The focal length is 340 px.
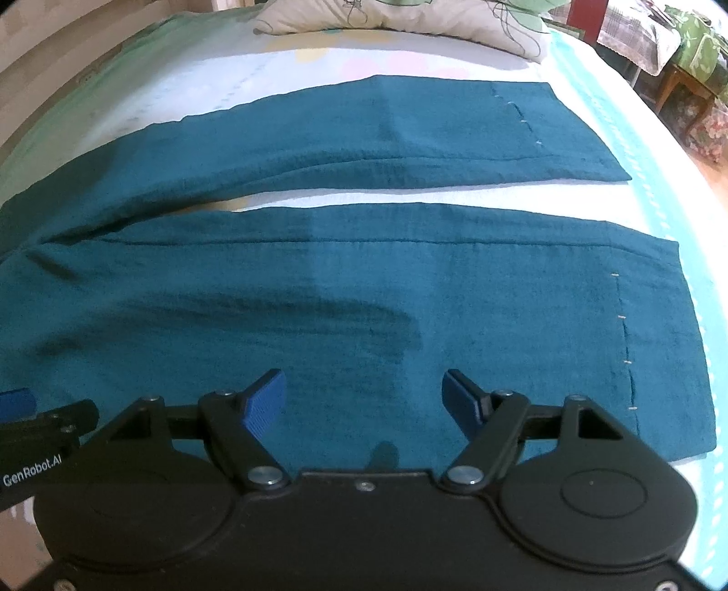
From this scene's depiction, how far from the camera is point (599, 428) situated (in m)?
0.072

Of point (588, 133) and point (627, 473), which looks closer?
point (627, 473)

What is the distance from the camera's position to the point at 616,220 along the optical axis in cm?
26.0

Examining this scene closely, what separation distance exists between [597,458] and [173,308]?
0.789 ft

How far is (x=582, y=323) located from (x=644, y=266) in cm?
10.8

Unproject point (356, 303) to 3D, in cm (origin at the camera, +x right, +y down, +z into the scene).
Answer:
(-0.9, -0.1, 21.2)

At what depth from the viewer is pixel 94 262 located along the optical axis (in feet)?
0.742

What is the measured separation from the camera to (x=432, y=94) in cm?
34.5

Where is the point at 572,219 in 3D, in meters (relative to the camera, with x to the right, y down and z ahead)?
(0.173, -0.072, 0.250)

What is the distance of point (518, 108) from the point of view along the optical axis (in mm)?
341

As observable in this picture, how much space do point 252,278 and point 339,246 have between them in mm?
64

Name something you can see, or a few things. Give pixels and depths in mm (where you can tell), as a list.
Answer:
- green cloth (683, 59)
- hem (655, 345): 197 mm
- patterned pillow (409, 22): 439 mm

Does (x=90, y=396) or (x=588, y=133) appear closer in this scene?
(x=90, y=396)

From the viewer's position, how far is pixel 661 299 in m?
0.217

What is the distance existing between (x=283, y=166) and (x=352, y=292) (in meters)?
0.137

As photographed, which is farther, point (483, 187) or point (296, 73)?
point (296, 73)

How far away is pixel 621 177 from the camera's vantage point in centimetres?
29.3

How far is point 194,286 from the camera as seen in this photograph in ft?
0.708
